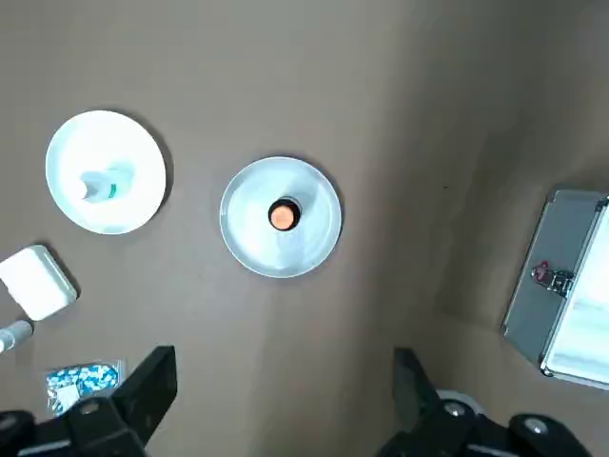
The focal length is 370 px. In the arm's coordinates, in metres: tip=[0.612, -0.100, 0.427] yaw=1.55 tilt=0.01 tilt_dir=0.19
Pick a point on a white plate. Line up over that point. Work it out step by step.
White plate: pixel (271, 252)
Where the gripper would land: (304, 228)
Error right in the picture ≈ -0.052 m
Error up in the picture ≈ -0.039 m
Picture right, in the arm's axes = (cos(yaw), sin(yaw)) = (cos(1.55), sin(1.55)) = (0.021, 1.000)
Picture up, in the arm's axes = (-sin(yaw), cos(yaw)) = (-1.000, 0.021)
Move = error right × picture right + error up × picture up = -0.052 × (0.021, 1.000) + (-0.039) × (-1.000, 0.021) = (0.038, -0.053) m
Target = tip + move = (0.612, -0.100) + (0.038, -0.053) = (0.650, -0.153) m
Length of the move = √(0.038² + (-0.053)²) = 0.065 m
Lined up already (within 0.02 m)? 0.065 ≥ 0.02, so no
